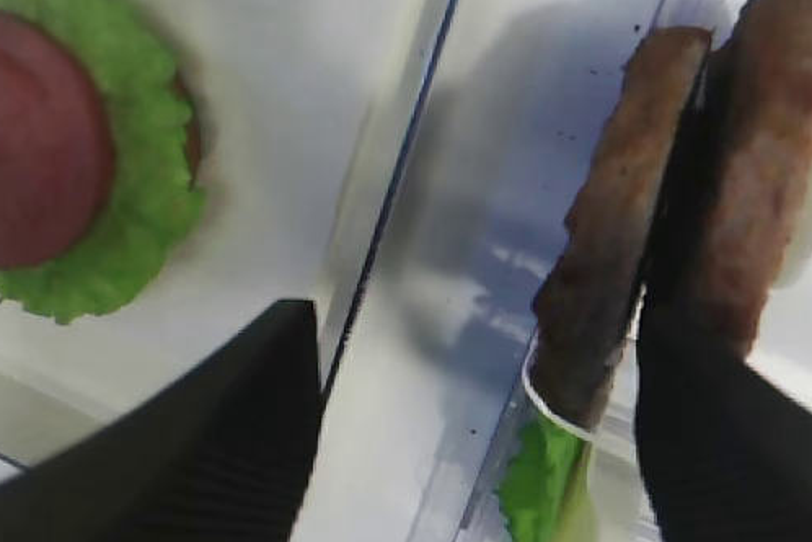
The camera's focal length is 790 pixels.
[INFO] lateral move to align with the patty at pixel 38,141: Left: 0.134 m.
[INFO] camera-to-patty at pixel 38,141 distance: 0.239 m.
